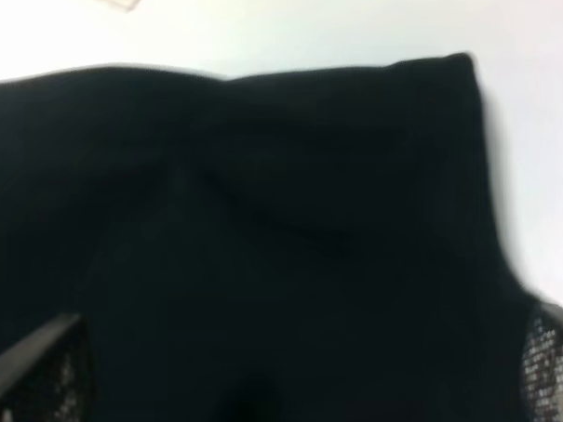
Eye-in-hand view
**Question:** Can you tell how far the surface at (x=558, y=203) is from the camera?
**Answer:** Approx. 0.253 m.

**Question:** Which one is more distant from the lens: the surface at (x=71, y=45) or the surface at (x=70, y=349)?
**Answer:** The surface at (x=71, y=45).

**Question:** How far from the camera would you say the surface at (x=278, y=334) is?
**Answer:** Approx. 0.238 m.

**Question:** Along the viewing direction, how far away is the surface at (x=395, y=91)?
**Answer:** Approx. 0.263 m.

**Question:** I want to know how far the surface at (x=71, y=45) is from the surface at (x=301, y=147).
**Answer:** Approx. 0.123 m.

